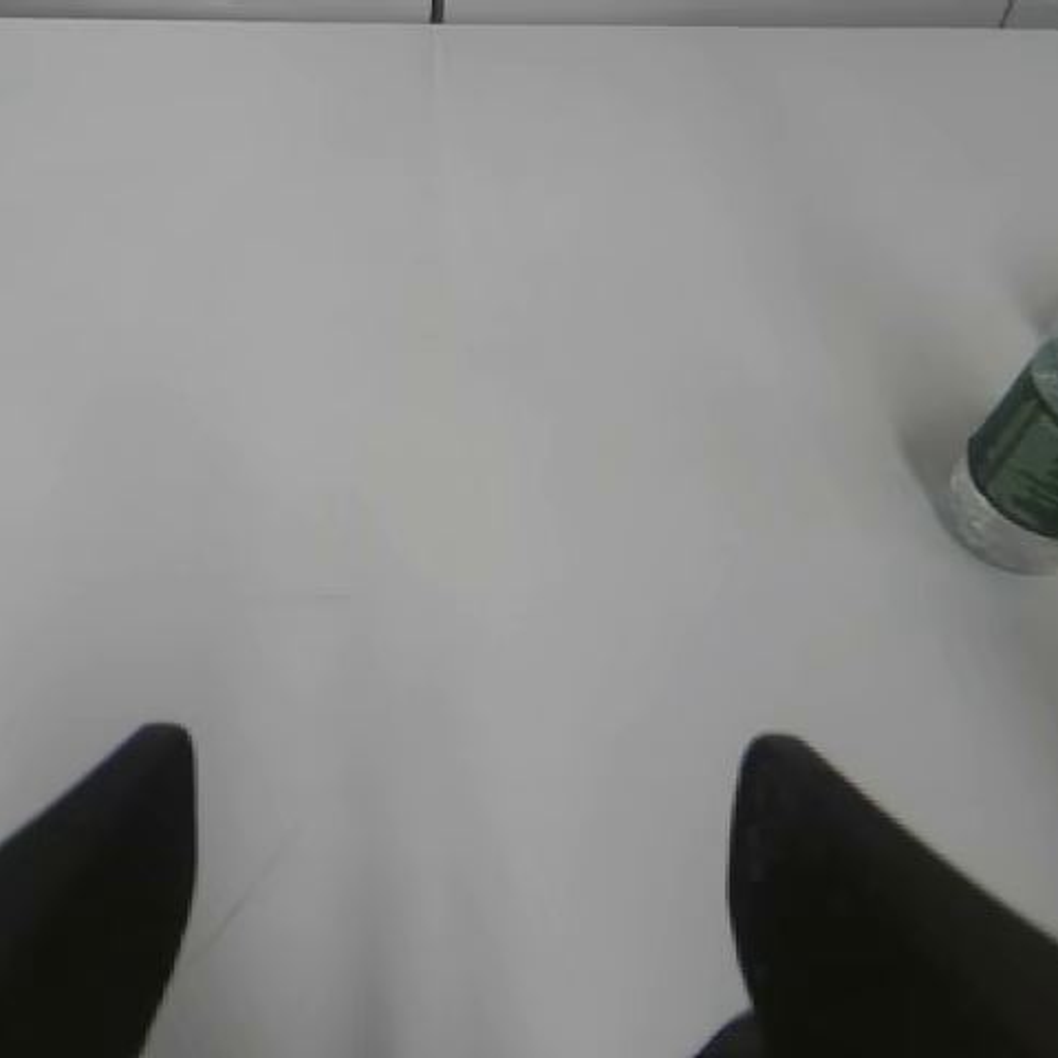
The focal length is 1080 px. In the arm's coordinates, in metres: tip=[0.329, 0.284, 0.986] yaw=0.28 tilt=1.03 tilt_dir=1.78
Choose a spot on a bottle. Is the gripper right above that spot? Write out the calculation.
Bottle: pixel (1056, 441)
Where the gripper would land: below the picture
Error right in the picture: about 0.203 m
Error up in the picture: about 0.184 m
Picture right, in the arm's axes = (cos(yaw), sin(yaw)) = (cos(0.28), sin(0.28)) = (0.961, 0.276)
Picture up, in the arm's axes = (-sin(yaw), cos(yaw)) = (-0.276, 0.961)
Move = error right * picture right + error up * picture up = 0.203 * (0.961, 0.276) + 0.184 * (-0.276, 0.961) = (0.144, 0.233) m
Goal = tip + move = (0.329, 0.284) + (0.144, 0.233) = (0.473, 0.517) m
Distance to move = sqrt(0.144^2 + 0.233^2) = 0.274 m
Lined up (within 0.02 m)? 0.274 >= 0.02, so no
